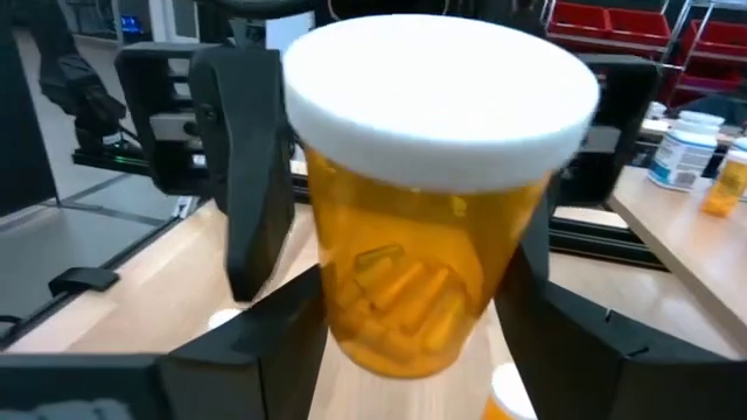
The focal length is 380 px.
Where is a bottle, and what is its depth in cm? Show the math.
Position in the image: (689, 145)
Edge pixels: (668, 188), (697, 123)
Span in the image = sqrt((697 - 668)^2 + (188 - 123)^2) = 71 px
Physical span ≈ 7.4 cm
Distance from the camera = focal length * physical span / span in the image = 380 * 7.4 / 71 = 39.6 cm
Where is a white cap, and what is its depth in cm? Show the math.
Position in the image: (439, 100)
Edge pixels: (285, 89), (591, 117)
Span in the image = sqrt((591 - 285)^2 + (117 - 89)^2) = 307 px
Physical span ≈ 4.6 cm
Distance from the camera = focal length * physical span / span in the image = 380 * 4.6 / 307 = 5.7 cm
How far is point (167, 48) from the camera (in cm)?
12.6
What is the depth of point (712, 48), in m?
3.409
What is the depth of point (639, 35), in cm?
343.8
